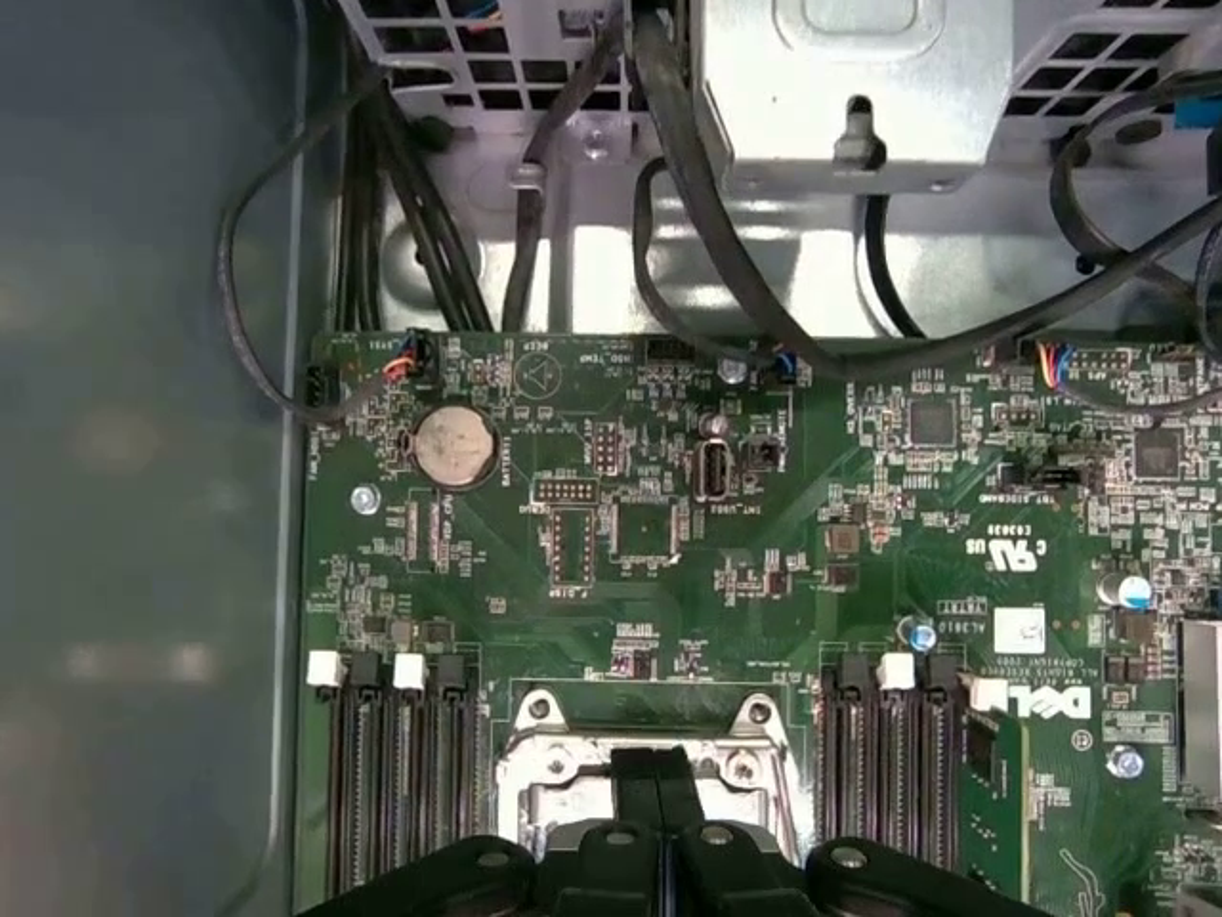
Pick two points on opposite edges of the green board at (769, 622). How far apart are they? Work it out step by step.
Real size: about 22.4 cm
Edge pixels: (304, 599), (1174, 643)
Size in pixels = sqrt((1174 - 304)^2 + (643 - 599)^2) = 871 px
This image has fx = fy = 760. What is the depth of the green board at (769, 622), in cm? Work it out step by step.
Depth = focal length * real size / size in pixels = 760 * 22.4 / 871 = 19.5 cm
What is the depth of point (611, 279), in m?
0.21
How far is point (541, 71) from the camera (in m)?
0.19
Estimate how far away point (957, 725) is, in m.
0.18
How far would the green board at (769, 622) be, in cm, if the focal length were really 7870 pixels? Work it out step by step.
Depth = focal length * real size / size in pixels = 7870 * 22.4 / 871 = 202.4 cm
